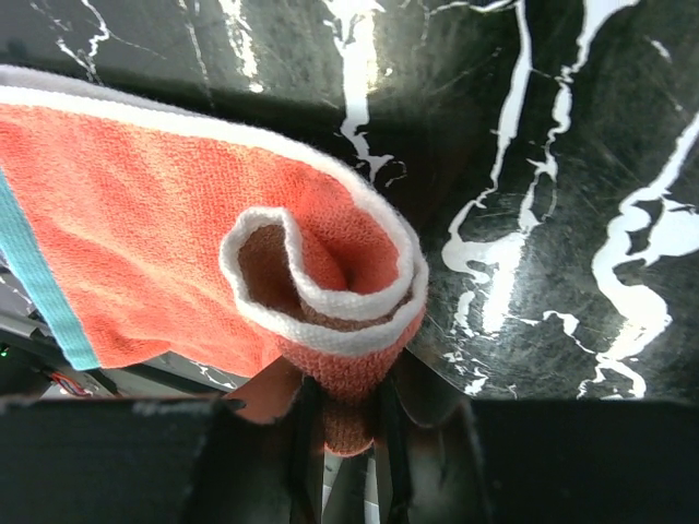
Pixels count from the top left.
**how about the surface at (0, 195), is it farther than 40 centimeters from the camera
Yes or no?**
No.

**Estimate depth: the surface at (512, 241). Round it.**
12 centimeters.

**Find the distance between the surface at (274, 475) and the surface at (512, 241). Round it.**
9 centimeters.

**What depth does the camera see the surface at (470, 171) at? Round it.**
10 centimeters.

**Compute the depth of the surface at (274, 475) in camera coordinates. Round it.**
5 centimeters.

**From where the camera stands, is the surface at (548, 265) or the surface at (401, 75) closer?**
The surface at (401, 75).

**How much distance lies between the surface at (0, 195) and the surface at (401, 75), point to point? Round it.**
15 centimeters.

